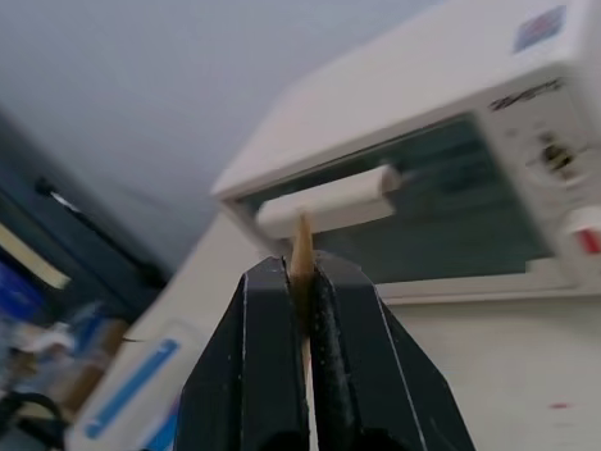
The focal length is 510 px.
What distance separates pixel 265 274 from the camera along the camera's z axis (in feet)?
0.28

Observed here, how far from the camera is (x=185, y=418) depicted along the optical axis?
6.1 cm

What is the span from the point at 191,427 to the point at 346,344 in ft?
0.07

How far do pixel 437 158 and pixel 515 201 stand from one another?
0.05m

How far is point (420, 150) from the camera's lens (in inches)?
12.69

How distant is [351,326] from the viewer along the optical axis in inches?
2.84

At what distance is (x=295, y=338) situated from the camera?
0.07 metres

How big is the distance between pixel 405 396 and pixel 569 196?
10.65 inches

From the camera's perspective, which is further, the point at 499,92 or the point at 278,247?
the point at 278,247

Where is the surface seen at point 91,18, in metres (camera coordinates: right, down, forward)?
(-0.366, -0.362, 0.864)

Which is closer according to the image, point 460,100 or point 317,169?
point 460,100

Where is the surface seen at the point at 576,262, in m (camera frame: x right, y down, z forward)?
(0.171, 0.023, 0.323)

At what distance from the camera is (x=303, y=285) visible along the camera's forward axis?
0.09 meters

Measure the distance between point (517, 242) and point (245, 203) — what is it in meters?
0.23

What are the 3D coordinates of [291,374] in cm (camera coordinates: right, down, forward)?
(-0.1, 1.9, 6.4)

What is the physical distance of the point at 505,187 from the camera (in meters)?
0.31

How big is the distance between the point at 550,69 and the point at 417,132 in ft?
0.27

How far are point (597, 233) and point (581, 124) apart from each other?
0.205 ft

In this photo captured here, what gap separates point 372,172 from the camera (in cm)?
33.1

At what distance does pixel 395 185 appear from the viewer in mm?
329
